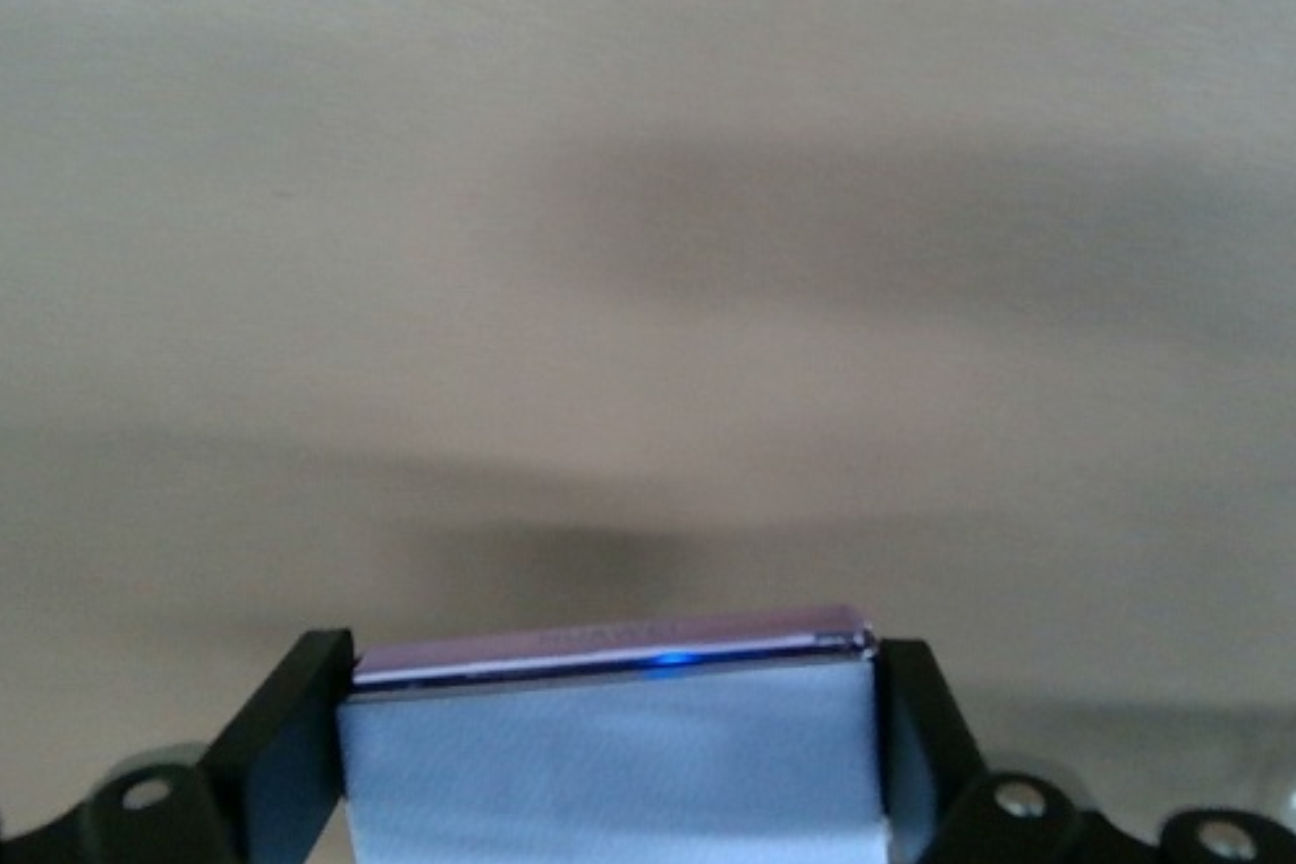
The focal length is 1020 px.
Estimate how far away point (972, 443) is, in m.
0.203
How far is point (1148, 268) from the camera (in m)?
0.195
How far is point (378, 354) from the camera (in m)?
0.199
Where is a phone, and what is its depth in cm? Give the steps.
Position in the image: (653, 773)
Opposite edges: (348, 805), (875, 763)
Size in the image = √((875 - 348)² + (805 - 763)²) = 529 px
Actual size ≈ 7.1 cm
Distance from the camera = focal length × actual size / size in the image = 1020 × 7.1 / 529 = 13.7 cm
